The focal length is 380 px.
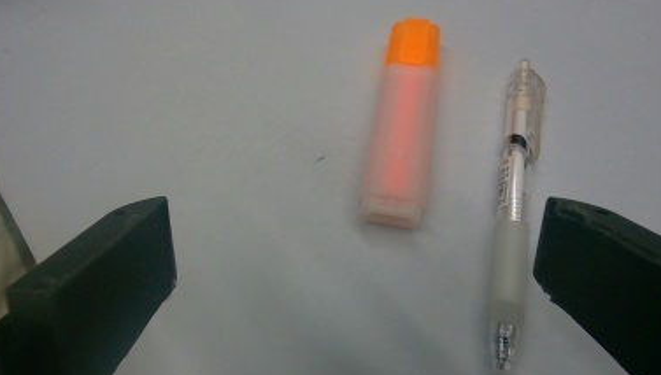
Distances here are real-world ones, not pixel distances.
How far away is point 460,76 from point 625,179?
0.09 m

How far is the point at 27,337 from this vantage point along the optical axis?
0.171 ft

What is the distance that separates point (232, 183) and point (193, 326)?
0.06 m

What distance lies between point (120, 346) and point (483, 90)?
18.5 cm

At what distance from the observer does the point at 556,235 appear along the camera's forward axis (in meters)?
0.09

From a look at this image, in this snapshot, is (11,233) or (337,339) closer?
(337,339)

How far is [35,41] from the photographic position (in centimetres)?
23.7

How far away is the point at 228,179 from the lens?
0.562ft

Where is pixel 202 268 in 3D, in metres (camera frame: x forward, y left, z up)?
(0.150, 0.051, -0.032)

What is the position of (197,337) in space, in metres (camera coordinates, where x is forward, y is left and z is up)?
(0.136, 0.048, -0.054)

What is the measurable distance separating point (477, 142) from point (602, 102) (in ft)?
0.21

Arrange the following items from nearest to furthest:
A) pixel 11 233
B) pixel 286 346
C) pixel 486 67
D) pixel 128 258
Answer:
pixel 128 258
pixel 286 346
pixel 11 233
pixel 486 67

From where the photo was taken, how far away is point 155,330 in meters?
0.14

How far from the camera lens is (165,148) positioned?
0.601 ft

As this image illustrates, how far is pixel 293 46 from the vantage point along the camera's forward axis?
21.8 centimetres

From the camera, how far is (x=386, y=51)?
0.692 feet

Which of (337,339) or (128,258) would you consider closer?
(128,258)

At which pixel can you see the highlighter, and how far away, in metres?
(400, 144), 0.157 metres
